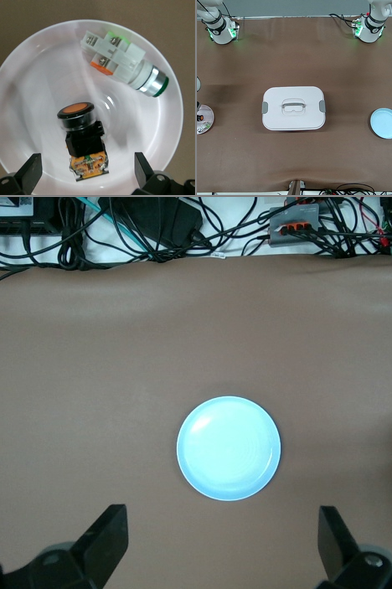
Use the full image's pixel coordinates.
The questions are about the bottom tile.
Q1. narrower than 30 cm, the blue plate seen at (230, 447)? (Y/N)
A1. Y

